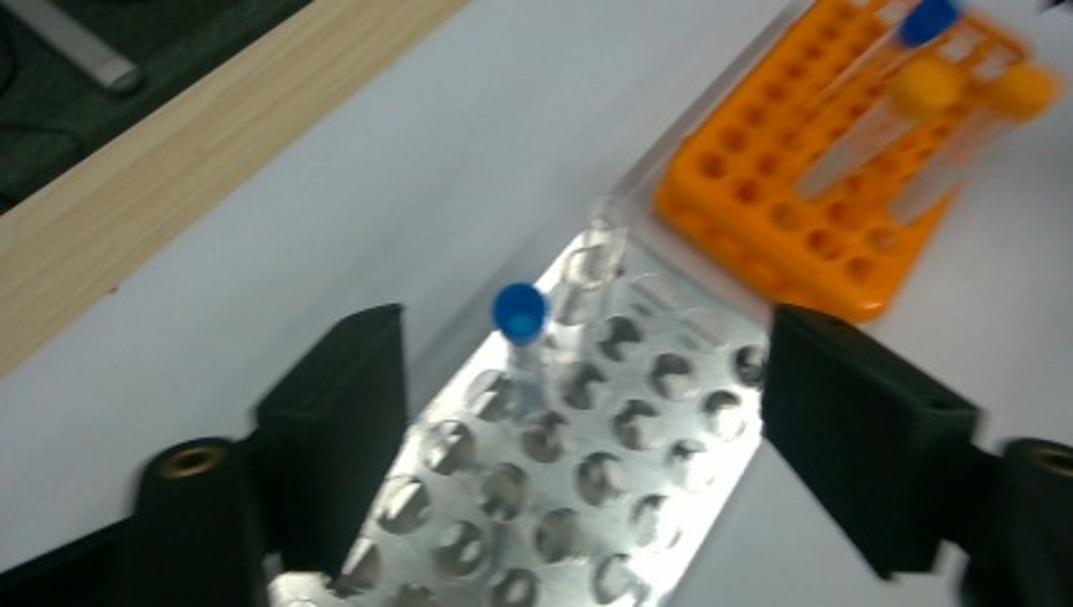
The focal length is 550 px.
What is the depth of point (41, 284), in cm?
29.2
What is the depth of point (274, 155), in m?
0.336
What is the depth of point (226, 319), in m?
0.271
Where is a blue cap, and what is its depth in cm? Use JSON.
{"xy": [520, 309], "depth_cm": 15.6}
